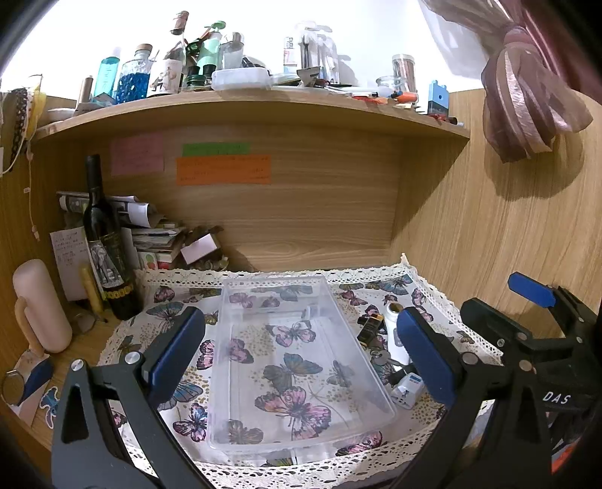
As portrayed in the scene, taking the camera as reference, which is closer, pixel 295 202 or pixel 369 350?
pixel 369 350

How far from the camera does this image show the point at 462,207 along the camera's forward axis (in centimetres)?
33.5

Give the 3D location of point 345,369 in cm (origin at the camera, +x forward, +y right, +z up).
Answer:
(28.0, 6.1, -17.2)

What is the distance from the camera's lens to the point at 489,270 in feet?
0.915

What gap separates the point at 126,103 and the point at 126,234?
0.733 feet

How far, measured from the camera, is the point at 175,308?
0.351 meters

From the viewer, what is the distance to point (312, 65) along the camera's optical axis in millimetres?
359

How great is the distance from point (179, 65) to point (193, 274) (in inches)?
14.15

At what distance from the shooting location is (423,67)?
0.345 m

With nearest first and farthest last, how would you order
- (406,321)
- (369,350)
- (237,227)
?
(406,321) → (369,350) → (237,227)

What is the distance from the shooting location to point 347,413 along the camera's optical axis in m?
0.213

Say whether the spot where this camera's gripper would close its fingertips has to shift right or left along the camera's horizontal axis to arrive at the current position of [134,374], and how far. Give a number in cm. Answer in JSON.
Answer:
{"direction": "left", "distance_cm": 5.4}

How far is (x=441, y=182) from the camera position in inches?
15.15

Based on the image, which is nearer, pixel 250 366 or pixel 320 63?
pixel 250 366

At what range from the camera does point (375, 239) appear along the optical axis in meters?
0.577

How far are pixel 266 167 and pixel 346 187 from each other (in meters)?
0.185

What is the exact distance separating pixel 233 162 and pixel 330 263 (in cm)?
33.1

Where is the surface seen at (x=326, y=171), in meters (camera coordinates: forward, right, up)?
(0.490, 0.056, 0.159)

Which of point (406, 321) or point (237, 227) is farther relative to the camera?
point (237, 227)

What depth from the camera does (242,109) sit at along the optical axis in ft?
0.916

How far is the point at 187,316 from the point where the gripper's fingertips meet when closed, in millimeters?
64

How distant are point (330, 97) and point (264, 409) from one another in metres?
0.379

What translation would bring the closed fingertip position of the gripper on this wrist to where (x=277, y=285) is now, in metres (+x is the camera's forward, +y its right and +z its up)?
(0.319, -0.046, -0.046)

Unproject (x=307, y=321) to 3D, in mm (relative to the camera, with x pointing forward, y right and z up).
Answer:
(374, 11, -130)

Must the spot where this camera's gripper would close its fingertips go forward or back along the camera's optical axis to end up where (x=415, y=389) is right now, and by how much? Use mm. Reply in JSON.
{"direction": "forward", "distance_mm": 74}

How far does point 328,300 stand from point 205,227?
309 mm

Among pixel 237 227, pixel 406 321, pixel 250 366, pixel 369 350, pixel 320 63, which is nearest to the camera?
pixel 406 321
